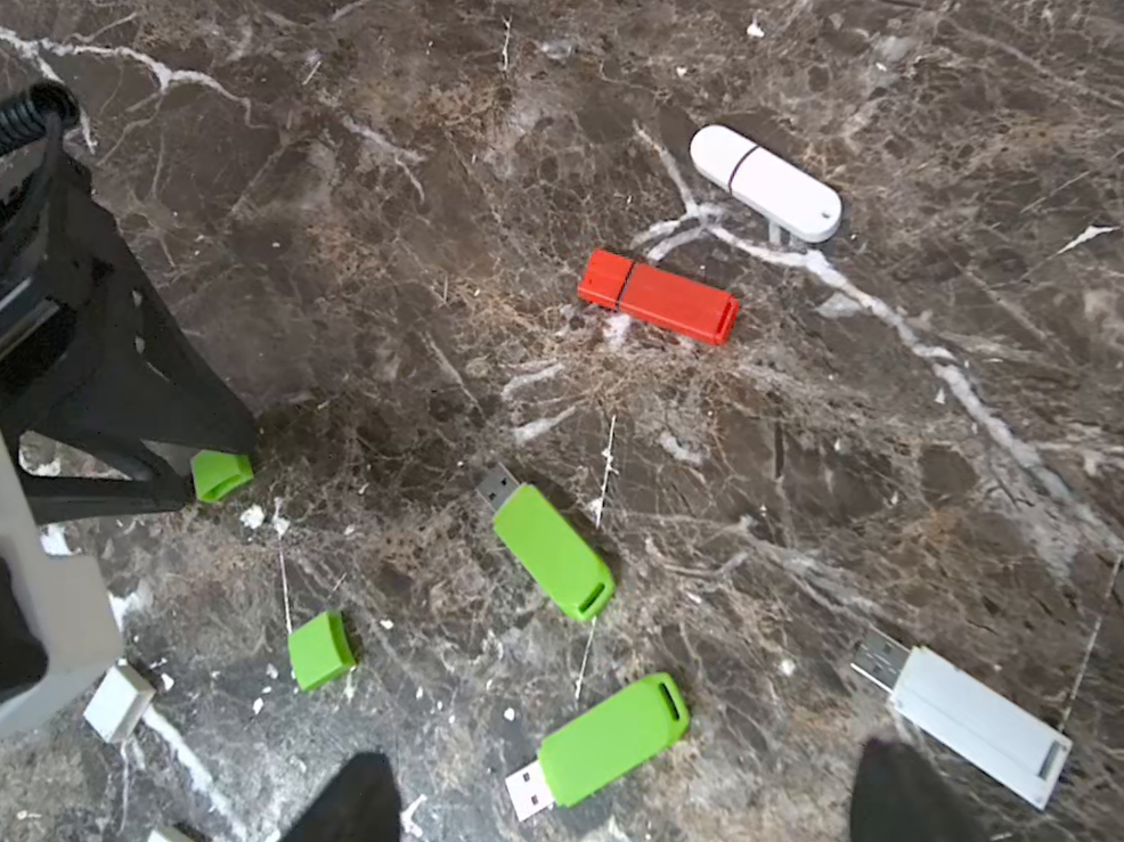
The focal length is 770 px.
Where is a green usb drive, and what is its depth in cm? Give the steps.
Pixel: (628, 728)
Opposite edges: (513, 801), (681, 696)
Apparent size = sqrt((681 - 513)^2 + (801 - 696)^2) = 198 px
True size ≈ 5.9 cm
Distance = focal length * true size / apparent size = 770 * 5.9 / 198 = 22.9 cm
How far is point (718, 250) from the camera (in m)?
0.269
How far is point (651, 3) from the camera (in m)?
0.311
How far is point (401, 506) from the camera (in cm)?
26.7
